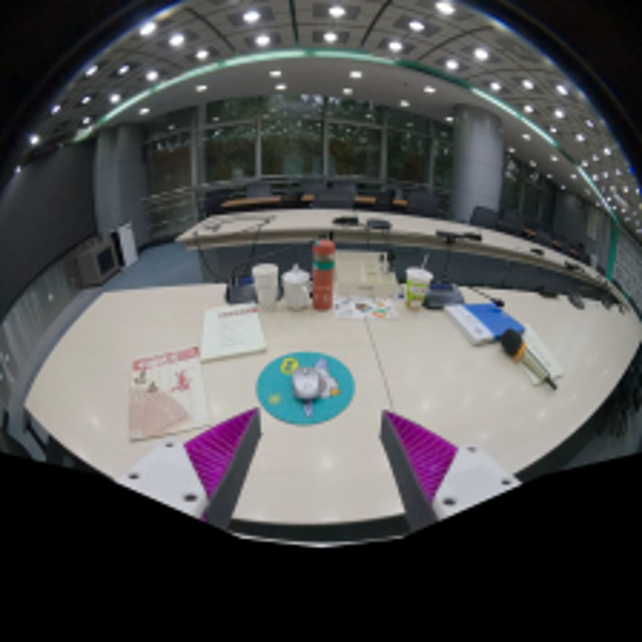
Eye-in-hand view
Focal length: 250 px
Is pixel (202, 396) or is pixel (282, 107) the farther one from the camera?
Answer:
pixel (282, 107)
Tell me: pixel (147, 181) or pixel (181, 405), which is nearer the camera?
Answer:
pixel (181, 405)
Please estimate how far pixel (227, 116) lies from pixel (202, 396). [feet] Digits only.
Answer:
17.8
